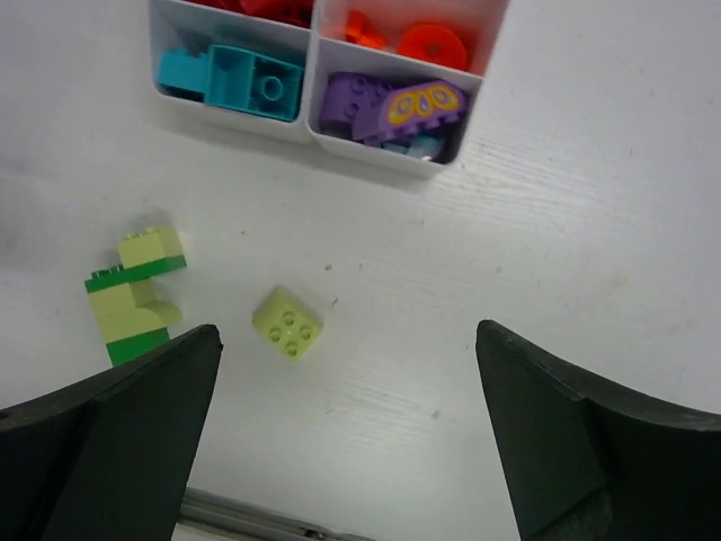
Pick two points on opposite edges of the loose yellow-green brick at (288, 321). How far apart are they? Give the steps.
True size: about 3.9 cm
Edges: (271, 343), (303, 303)
Size in pixels = sqrt((303 - 271)^2 + (343 - 303)^2) = 51 px
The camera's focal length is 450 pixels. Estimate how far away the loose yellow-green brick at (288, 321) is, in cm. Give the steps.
Distance = focal length * true size / size in pixels = 450 * 3.9 / 51 = 34.4 cm
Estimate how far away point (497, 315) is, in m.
0.343
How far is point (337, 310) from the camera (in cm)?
34.6
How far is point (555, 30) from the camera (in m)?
0.319
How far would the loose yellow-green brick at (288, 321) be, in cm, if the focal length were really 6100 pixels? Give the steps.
Distance = focal length * true size / size in pixels = 6100 * 3.9 / 51 = 466.5 cm
